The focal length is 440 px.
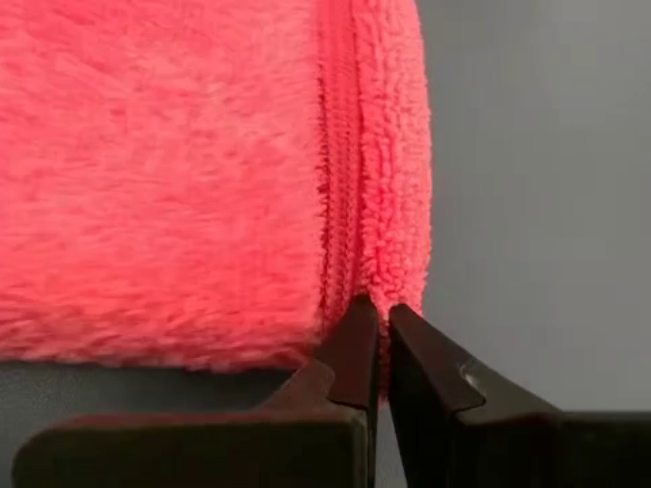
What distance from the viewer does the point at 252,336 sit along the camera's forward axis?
104 mm

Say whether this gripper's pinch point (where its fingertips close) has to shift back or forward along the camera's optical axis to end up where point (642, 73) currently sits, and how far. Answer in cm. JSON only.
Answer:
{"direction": "forward", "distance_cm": 2.8}

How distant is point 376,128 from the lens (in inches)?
4.37

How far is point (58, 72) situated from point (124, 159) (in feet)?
0.085

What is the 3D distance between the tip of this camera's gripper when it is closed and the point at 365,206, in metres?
0.029

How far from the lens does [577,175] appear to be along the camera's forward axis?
0.393ft

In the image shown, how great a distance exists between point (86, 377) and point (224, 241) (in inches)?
1.68

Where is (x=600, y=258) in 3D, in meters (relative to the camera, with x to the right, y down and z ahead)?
(0.075, 0.004, 0.116)

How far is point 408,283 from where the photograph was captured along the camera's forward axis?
10.5 centimetres

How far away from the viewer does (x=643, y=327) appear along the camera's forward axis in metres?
0.117

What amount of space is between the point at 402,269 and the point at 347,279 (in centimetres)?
1.3

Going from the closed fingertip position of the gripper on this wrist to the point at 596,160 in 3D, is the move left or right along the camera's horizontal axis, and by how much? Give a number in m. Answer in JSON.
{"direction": "right", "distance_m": 0.064}

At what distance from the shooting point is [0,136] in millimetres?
102

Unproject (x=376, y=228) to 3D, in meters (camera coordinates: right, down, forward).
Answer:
(0.013, -0.004, 0.107)

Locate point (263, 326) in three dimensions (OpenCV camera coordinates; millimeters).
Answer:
(-15, 19, 105)

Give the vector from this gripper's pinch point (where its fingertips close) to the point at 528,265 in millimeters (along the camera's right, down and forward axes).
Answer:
(38, -15, 0)

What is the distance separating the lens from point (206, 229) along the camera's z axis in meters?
0.108

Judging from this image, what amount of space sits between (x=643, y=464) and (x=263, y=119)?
105 mm

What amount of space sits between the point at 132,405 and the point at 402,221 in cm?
7.5

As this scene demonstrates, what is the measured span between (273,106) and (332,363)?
73 millimetres

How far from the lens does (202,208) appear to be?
0.109 metres

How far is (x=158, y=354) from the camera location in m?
0.100
